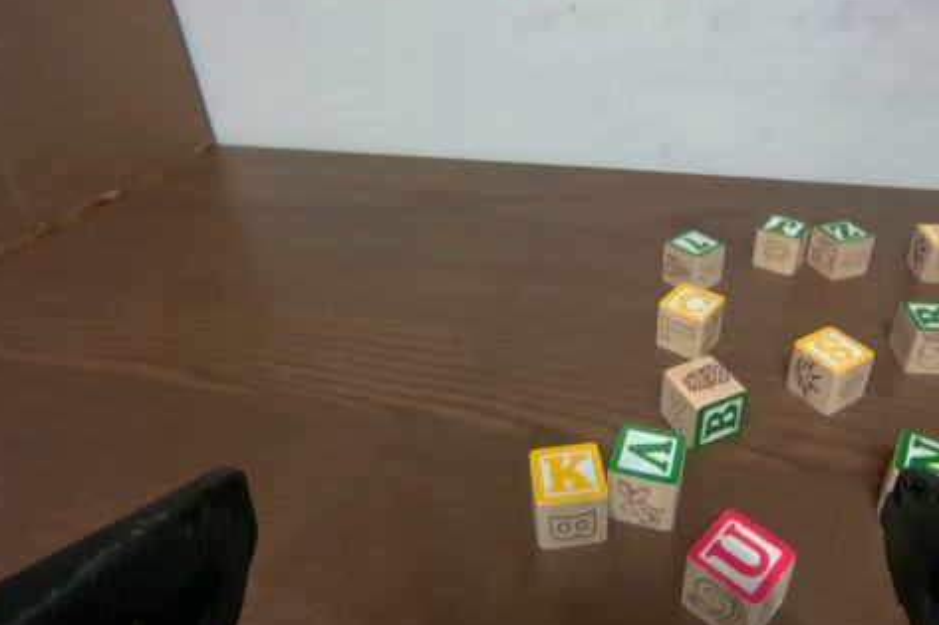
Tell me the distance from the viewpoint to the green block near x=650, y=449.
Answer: 0.281 meters
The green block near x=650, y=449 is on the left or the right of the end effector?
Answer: right
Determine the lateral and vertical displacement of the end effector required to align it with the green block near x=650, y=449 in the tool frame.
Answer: right 0.038 meters, then down 0.119 meters
